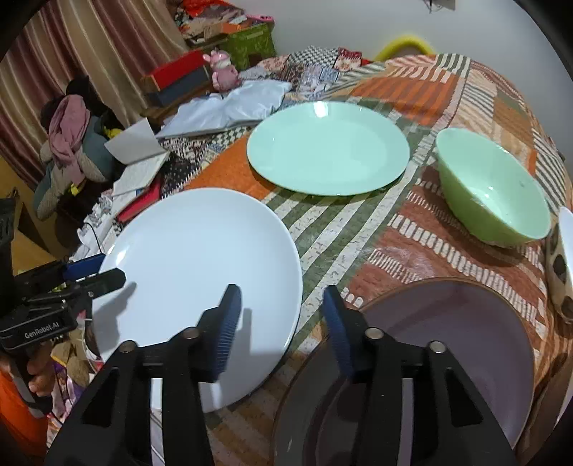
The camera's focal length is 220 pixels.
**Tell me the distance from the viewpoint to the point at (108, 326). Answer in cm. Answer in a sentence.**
The distance from the camera to the point at (108, 326) is 14.9 cm.

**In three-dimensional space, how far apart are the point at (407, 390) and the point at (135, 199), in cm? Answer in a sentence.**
A straight line from the point at (407, 390) to the point at (135, 199) would be 65.8 cm long.

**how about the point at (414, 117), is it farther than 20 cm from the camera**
yes

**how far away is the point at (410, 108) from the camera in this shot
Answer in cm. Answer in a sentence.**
Seen from the camera, the point at (410, 108) lies at a depth of 25.6 cm.

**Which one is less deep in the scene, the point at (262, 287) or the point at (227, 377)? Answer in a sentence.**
Out of the point at (262, 287) and the point at (227, 377), closest to the camera is the point at (227, 377).

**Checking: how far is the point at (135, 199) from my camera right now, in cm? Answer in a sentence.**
Looking through the camera, the point at (135, 199) is about 50.6 cm away.

